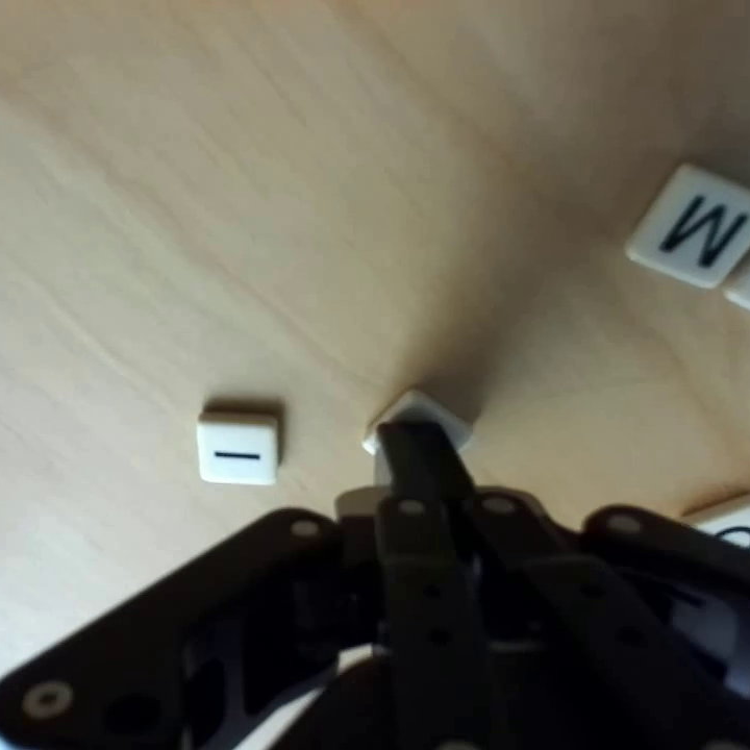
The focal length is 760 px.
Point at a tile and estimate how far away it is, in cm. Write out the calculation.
Pixel: (705, 220)
Edges: (655, 199), (742, 255)
Span in the image = √((742 - 655)² + (255 - 199)²) = 103 px
True span ≈ 2.0 cm
Distance = focal length · true span / span in the image = 760 · 2.0 / 103 = 14.8 cm
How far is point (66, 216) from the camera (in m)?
0.151
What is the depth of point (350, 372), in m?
0.166
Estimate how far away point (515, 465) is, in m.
0.176
